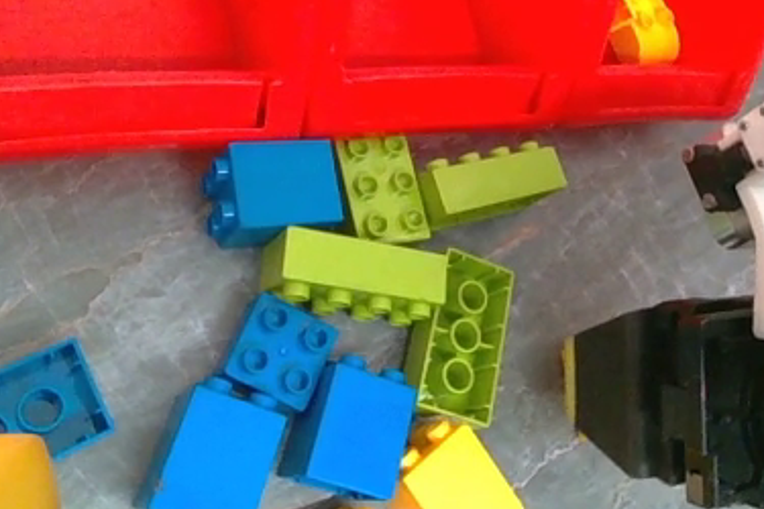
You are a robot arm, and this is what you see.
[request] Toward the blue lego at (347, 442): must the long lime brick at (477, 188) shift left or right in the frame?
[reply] Left.
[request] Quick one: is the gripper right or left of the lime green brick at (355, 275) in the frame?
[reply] Right.
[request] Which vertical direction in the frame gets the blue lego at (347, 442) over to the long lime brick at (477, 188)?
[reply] Up.
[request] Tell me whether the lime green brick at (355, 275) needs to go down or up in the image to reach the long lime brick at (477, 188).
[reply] Up.
